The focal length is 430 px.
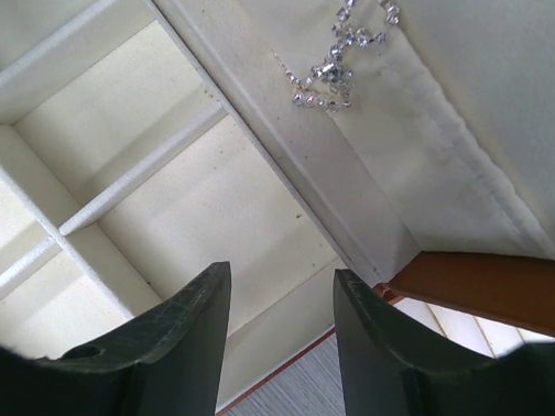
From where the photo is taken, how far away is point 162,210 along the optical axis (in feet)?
0.646

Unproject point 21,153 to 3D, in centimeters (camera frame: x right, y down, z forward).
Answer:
(-10.8, -2.3, 18.4)

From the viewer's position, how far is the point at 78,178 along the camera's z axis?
0.195 m

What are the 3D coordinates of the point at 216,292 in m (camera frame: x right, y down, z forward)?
(-0.017, 0.024, 0.121)

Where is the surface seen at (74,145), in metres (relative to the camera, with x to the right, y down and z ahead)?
(-0.089, -0.027, 0.192)

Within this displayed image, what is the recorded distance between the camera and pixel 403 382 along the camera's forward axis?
0.061 meters

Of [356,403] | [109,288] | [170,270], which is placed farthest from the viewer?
[170,270]

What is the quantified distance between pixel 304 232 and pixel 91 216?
9.2 centimetres

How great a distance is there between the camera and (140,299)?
0.192 metres

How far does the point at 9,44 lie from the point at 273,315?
165mm

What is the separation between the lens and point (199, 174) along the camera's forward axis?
0.635 ft

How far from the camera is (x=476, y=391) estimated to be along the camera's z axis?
0.142 feet

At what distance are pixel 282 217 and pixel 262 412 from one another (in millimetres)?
106

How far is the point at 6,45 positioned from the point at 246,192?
117 millimetres

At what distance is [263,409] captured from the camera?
0.728ft

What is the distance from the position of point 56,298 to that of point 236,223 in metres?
0.092

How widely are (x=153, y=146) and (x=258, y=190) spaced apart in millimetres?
50

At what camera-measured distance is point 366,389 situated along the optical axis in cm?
8.8

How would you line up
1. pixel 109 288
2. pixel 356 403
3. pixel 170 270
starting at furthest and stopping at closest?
pixel 170 270 > pixel 109 288 > pixel 356 403

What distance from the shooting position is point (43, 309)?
7.98 inches

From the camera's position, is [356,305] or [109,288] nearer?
[356,305]

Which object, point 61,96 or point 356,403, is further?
point 61,96
